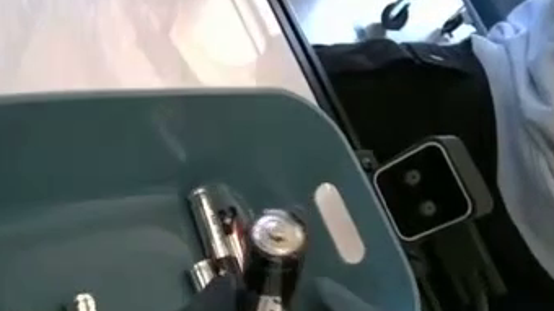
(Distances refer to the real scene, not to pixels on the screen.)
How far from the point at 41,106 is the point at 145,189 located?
0.253 ft

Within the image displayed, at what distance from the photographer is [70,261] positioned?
17.5cm

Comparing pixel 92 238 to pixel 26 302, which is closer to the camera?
pixel 26 302

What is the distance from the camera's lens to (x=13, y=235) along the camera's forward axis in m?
0.167

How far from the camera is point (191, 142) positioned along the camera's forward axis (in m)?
0.195

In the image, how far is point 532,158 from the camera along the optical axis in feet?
1.255

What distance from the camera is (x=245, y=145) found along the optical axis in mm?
216

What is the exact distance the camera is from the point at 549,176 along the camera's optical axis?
37.5 cm

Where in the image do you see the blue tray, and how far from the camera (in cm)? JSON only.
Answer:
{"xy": [123, 253], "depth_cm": 19.0}

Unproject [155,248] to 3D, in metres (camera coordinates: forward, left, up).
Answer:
(0.200, 0.048, -0.036)

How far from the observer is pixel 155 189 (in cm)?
20.9

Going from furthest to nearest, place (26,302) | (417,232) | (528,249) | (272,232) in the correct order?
(528,249), (417,232), (26,302), (272,232)

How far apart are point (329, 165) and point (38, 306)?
12.0 centimetres

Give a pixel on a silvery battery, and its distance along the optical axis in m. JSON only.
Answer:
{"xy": [264, 285], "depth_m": 0.091}

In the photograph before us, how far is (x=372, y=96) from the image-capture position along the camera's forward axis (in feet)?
1.252

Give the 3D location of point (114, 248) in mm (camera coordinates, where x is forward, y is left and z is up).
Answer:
(188, 60, -34)

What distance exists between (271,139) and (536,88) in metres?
0.266

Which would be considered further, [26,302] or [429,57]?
[429,57]
